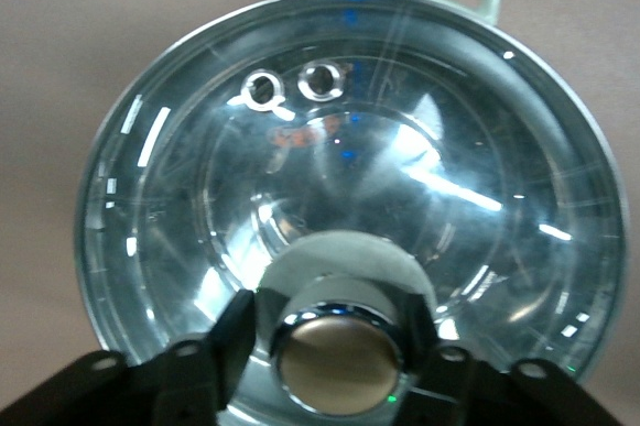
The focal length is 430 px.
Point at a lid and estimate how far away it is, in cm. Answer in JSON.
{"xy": [382, 115], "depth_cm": 20.4}
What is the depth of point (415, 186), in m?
0.216
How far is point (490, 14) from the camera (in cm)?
21.1
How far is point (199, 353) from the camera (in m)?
0.112
